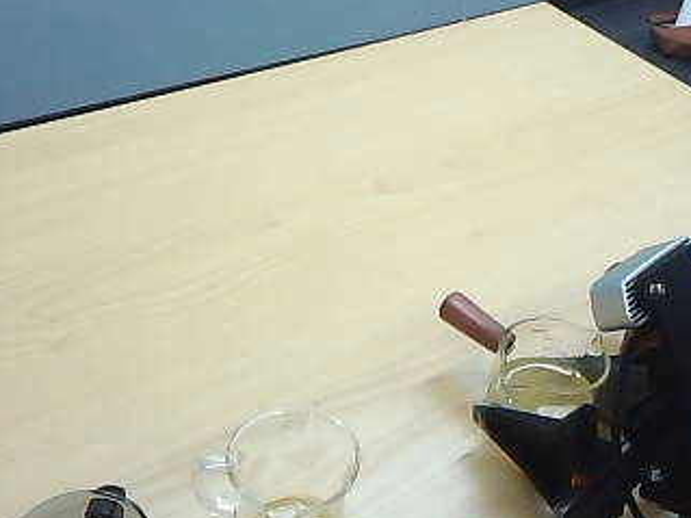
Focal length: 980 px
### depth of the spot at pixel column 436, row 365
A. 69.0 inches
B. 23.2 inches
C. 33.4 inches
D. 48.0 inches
B

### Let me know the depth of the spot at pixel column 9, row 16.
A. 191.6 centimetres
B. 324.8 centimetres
A

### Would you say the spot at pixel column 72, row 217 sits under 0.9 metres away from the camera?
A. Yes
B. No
A

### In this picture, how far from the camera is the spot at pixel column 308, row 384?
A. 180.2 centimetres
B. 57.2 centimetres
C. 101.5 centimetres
B

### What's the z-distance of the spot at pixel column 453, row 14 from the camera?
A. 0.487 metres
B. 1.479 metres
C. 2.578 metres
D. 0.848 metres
C

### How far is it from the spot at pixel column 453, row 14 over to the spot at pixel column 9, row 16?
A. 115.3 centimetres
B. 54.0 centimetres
A

